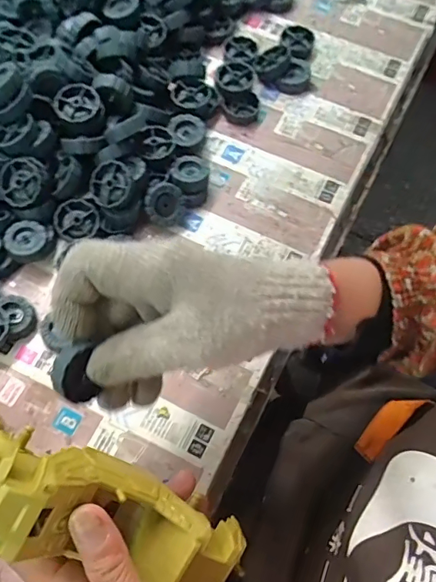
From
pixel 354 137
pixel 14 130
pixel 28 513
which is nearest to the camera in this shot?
pixel 28 513

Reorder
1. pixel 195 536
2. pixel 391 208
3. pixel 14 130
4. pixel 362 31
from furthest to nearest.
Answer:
1. pixel 391 208
2. pixel 362 31
3. pixel 14 130
4. pixel 195 536

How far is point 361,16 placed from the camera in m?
0.611

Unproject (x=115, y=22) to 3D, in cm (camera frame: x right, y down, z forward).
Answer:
(-10.6, -26.0, 51.5)

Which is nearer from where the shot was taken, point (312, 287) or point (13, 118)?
point (312, 287)

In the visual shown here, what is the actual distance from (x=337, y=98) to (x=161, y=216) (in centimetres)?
24.7

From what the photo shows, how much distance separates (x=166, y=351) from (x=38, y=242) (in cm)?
22.4

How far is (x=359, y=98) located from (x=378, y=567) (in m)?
0.472

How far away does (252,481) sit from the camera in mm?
481

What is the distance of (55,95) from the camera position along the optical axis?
0.463 m

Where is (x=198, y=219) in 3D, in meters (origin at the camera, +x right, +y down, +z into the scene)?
(-0.021, -0.067, 0.483)

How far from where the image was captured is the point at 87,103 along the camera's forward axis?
46.0 cm

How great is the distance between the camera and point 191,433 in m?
0.378

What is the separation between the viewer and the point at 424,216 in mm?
1340

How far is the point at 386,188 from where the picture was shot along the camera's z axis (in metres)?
1.331

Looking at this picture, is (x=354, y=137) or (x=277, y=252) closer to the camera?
(x=277, y=252)

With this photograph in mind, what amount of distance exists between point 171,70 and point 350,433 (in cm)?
40.9

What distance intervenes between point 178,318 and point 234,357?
4.0 cm

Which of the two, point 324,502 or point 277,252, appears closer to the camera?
point 324,502

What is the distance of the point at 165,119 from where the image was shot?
0.484 meters

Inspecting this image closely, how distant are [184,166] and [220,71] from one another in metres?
0.127

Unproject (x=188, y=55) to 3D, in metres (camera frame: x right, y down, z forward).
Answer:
(-0.037, -0.247, 0.563)

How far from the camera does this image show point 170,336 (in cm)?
26.0
